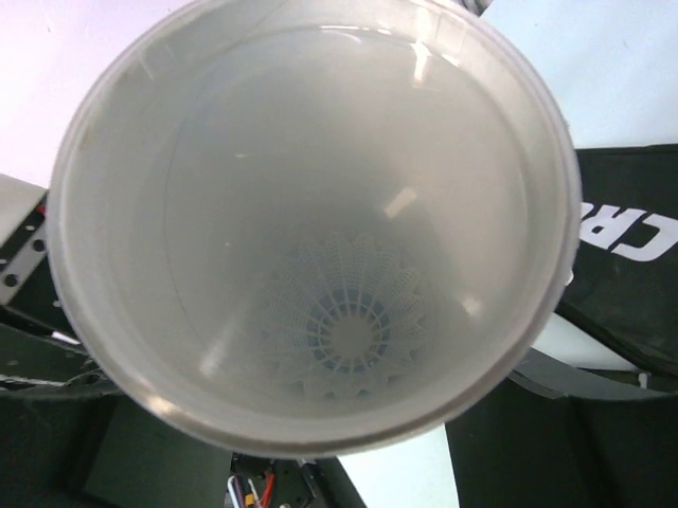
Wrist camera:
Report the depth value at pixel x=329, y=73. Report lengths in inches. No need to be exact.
4 inches
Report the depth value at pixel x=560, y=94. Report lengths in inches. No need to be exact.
21 inches
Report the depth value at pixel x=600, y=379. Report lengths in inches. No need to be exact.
3 inches
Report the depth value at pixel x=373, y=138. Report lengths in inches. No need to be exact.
4 inches
